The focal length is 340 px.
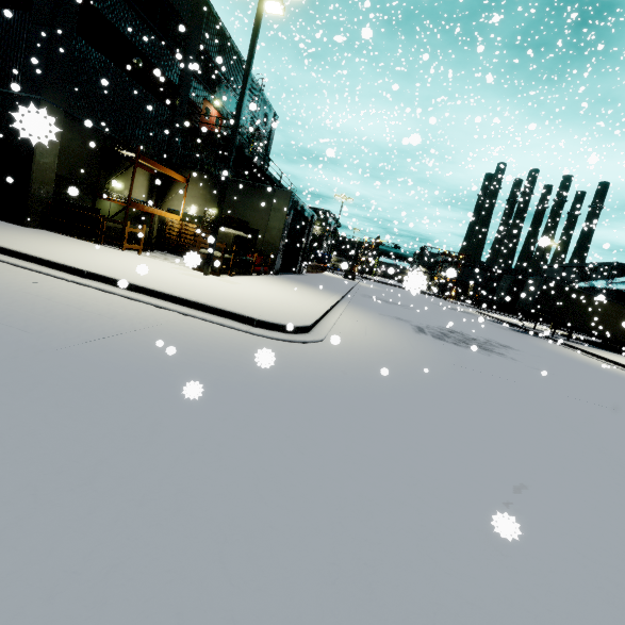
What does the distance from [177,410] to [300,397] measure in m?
1.63

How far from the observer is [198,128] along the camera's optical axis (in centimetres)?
2136

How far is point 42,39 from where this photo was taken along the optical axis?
39.7ft

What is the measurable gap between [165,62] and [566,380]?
2365 centimetres

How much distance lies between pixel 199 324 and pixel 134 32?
17.4 metres

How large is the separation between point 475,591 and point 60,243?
13660 mm

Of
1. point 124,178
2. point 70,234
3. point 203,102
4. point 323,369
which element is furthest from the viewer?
point 203,102

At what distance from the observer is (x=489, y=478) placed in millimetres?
3691

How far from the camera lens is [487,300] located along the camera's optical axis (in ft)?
228

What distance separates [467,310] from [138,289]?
143ft

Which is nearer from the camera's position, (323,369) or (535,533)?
(535,533)

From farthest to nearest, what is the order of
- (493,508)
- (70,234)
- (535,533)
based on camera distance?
(70,234) > (493,508) > (535,533)

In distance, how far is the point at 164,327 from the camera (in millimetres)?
6004

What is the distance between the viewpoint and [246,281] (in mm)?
13493

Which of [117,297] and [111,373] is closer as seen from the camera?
[111,373]

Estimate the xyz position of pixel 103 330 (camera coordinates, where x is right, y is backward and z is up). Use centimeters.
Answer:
(-314, -508, -27)

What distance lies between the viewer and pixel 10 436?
99.2 inches

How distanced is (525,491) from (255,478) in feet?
9.33

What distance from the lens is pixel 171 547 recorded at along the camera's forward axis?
199 cm

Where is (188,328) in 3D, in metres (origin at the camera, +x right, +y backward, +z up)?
(-2.29, -6.29, -0.29)

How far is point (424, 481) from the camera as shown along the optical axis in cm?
333

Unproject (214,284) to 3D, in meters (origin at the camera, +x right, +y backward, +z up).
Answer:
(-3.07, -10.57, 0.87)
